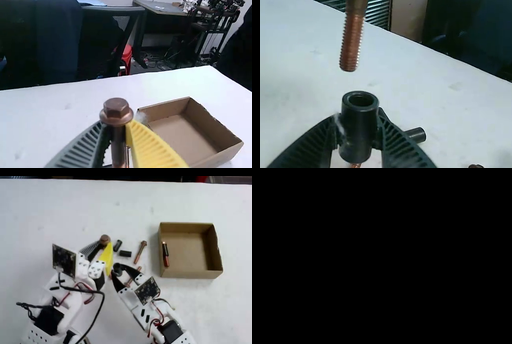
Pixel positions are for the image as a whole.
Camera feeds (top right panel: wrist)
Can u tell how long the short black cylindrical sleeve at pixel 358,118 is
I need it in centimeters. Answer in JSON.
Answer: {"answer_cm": 4.1}
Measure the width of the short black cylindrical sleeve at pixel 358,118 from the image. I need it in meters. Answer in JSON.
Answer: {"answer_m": 0.021}
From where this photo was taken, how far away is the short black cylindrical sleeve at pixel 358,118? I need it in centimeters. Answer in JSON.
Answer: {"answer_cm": 11.2}
